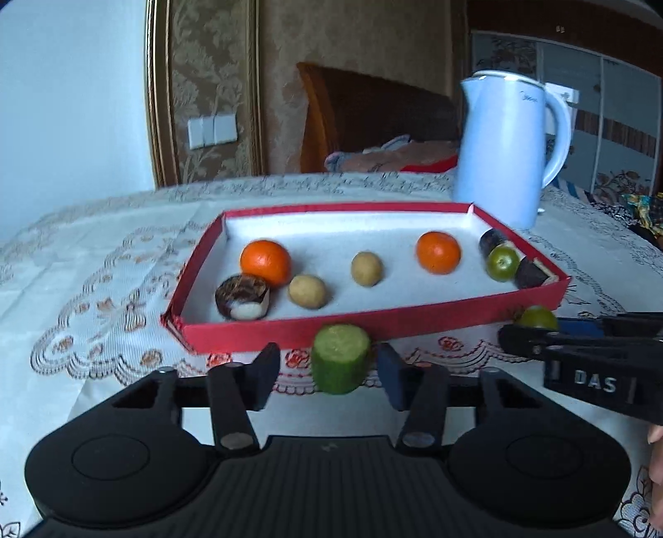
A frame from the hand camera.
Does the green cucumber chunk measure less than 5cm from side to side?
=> yes
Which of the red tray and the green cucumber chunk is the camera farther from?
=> the red tray
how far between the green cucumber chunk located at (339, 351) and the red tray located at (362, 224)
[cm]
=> 22.4cm
